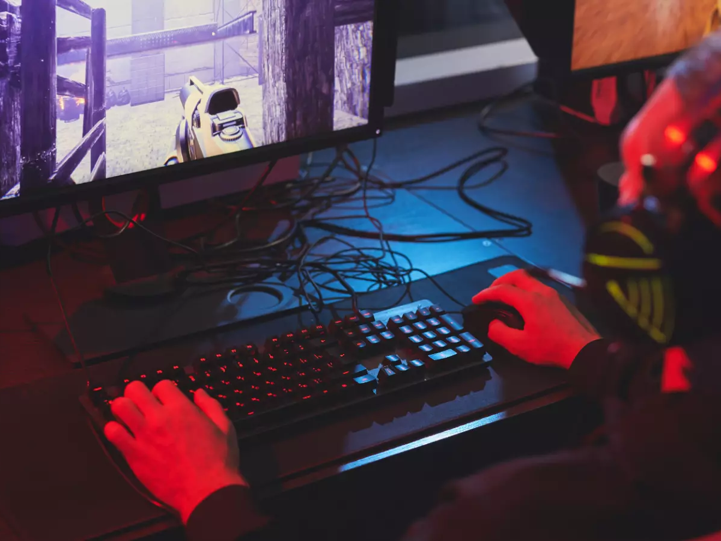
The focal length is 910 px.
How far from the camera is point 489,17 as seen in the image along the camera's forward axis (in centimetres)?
201

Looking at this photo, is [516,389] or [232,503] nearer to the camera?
[232,503]

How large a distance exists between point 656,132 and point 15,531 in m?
0.59

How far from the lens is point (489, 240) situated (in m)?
1.30

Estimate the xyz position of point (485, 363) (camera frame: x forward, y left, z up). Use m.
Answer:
(0.98, -0.13, -0.10)

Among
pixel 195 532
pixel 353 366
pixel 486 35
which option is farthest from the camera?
pixel 486 35

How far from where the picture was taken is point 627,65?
4.94 feet

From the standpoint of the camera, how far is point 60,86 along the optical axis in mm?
990

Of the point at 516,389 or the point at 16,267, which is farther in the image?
the point at 16,267

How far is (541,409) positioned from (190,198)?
2.29 feet

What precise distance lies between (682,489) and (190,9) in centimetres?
76

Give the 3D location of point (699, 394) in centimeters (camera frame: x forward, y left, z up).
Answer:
(61, -23, -9)

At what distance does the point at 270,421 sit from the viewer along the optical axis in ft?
2.89

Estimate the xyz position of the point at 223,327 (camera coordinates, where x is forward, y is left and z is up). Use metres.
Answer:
(1.08, 0.16, -0.07)

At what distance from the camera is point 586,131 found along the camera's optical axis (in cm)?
167

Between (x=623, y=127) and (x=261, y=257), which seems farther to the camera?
(x=623, y=127)

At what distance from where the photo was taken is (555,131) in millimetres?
1687

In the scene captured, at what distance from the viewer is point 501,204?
1410 mm

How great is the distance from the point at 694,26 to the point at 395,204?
623 mm

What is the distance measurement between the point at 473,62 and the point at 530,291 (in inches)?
36.3

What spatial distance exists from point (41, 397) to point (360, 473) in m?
0.35

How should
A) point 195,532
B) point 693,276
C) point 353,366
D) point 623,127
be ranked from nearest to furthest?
1. point 693,276
2. point 195,532
3. point 353,366
4. point 623,127

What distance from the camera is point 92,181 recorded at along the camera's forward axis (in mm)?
1061
